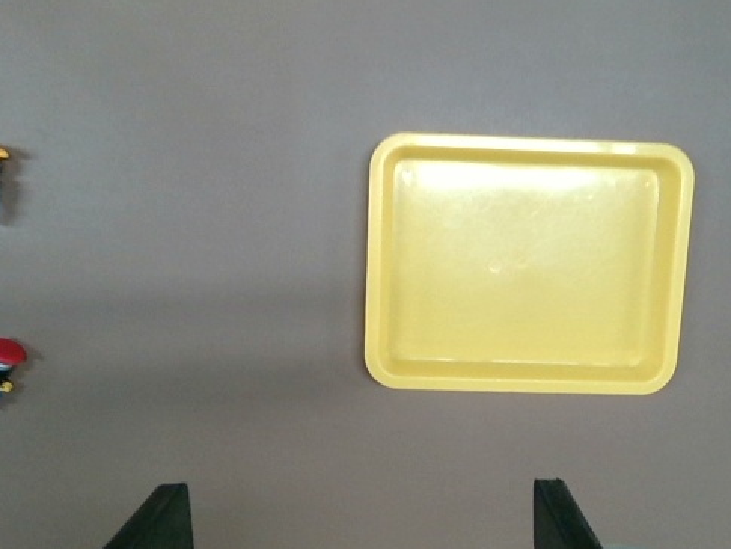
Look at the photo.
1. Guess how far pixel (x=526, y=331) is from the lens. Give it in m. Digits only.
0.626
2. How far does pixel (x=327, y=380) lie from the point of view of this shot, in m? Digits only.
0.641
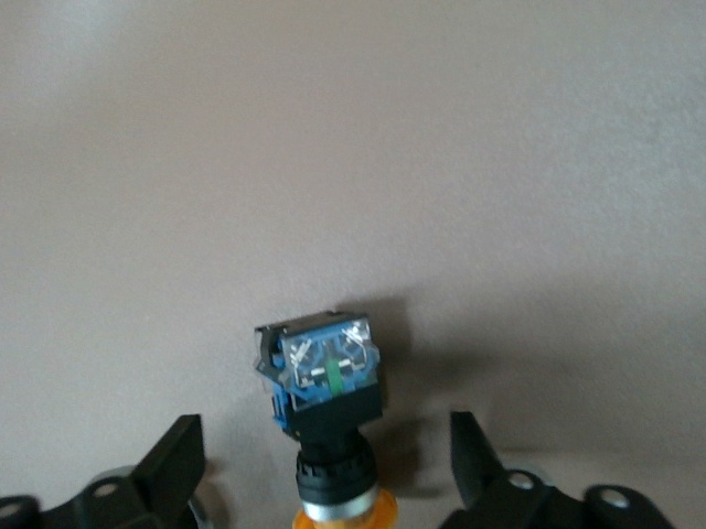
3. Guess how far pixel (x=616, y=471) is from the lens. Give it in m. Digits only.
0.135
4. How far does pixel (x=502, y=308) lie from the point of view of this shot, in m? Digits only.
0.148
